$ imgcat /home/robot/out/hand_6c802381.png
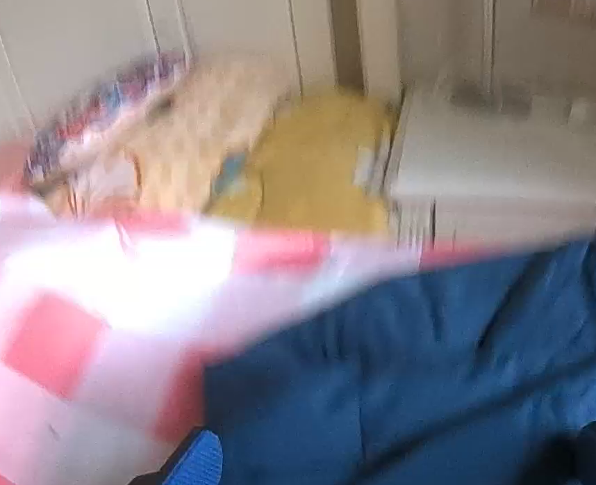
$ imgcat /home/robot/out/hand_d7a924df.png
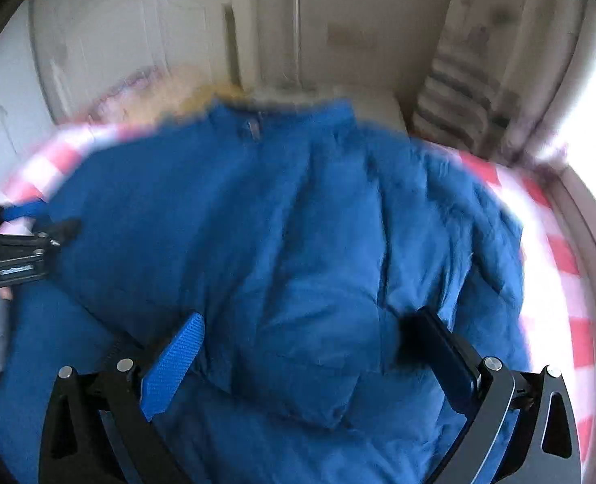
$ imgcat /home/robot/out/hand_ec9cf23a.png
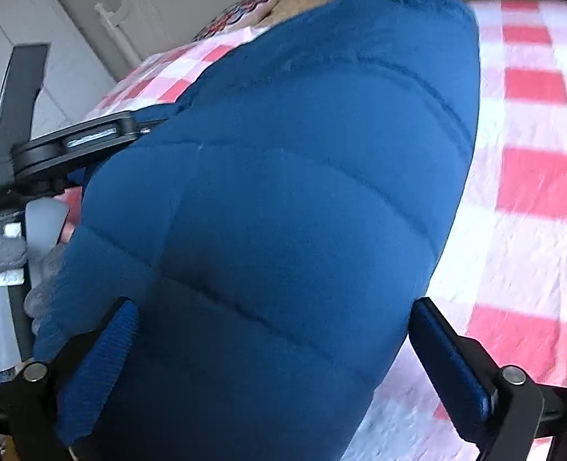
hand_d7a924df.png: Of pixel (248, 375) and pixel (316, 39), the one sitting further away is pixel (316, 39).
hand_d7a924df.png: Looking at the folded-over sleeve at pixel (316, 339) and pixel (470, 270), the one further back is pixel (470, 270).
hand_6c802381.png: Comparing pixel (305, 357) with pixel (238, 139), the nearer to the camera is pixel (305, 357).
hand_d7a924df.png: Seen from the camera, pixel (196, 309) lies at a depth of 108 mm.
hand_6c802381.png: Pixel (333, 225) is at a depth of 559 mm.
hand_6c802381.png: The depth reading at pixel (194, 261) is 261 mm.
